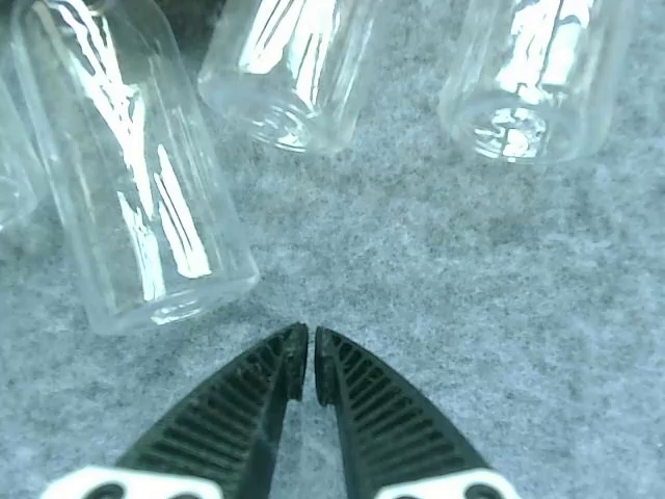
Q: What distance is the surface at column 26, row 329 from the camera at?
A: 140 mm
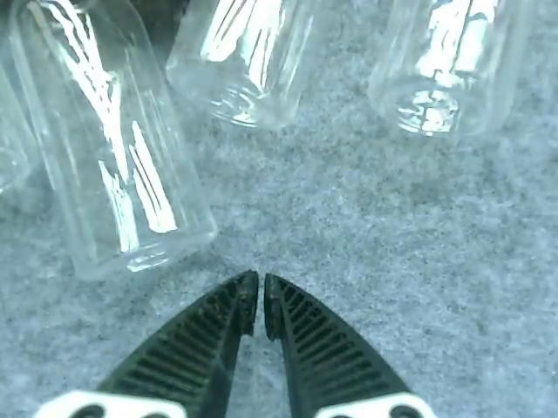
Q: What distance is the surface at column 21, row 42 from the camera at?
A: 153 mm
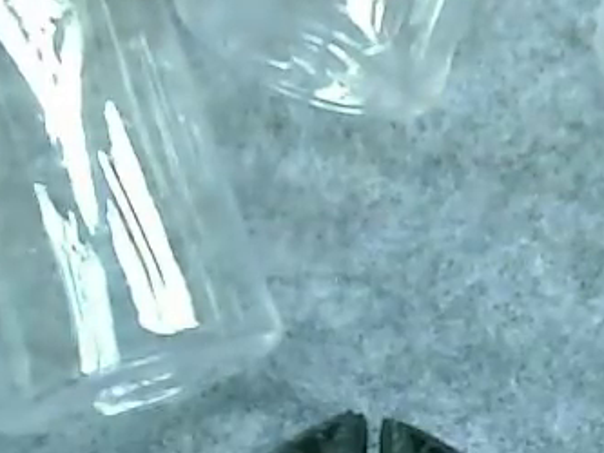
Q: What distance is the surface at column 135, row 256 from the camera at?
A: 148 mm
